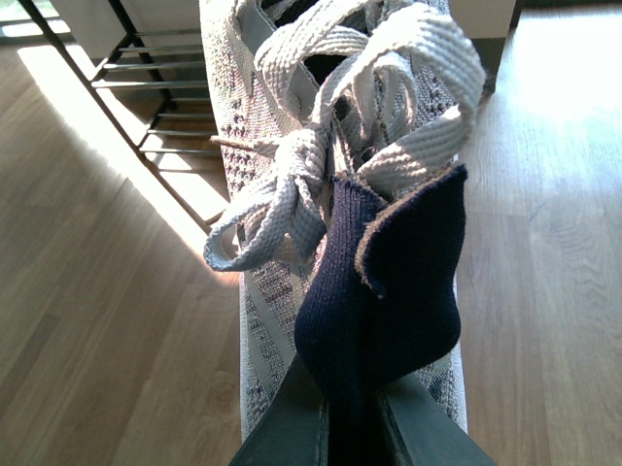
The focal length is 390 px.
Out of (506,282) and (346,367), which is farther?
(506,282)

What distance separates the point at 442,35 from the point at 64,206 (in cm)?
97.1

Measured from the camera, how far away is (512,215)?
66.4 cm

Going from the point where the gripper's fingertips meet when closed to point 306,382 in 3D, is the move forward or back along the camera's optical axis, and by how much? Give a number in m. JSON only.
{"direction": "back", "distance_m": 0.033}

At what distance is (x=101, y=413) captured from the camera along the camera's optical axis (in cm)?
57.9

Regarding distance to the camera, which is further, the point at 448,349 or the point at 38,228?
the point at 38,228

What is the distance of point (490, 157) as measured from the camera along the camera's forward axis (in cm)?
74.3

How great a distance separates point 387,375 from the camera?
6.8 cm

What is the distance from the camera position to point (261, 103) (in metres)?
0.124

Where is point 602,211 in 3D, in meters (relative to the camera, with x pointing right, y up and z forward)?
(0.486, 0.044, 0.640)

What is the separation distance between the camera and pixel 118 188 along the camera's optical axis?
85.8cm

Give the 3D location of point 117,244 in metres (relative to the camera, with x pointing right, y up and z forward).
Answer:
(-0.386, -0.013, 0.765)

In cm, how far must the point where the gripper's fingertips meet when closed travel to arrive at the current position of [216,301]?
57.9

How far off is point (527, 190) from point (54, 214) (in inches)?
37.93

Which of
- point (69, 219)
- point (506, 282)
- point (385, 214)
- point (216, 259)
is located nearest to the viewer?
point (385, 214)

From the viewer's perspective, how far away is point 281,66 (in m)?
0.087

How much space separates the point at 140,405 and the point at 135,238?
0.328m

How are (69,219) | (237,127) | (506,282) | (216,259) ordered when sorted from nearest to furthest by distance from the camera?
(216,259) < (237,127) < (506,282) < (69,219)

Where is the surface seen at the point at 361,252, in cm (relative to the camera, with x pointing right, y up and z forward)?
(0.8, -0.2, 6.1)

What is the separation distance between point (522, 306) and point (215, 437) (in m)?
0.481

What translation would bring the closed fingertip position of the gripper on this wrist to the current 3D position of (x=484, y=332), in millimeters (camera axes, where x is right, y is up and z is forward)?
(244, -116, 459)

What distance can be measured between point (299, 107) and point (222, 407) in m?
0.549

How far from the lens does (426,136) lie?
6.9 cm

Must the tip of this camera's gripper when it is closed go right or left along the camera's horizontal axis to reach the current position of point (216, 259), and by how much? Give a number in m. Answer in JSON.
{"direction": "left", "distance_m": 0.029}

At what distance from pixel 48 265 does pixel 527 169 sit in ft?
3.096

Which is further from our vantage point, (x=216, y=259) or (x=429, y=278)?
(x=216, y=259)

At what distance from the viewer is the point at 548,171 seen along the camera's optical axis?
27.66 inches
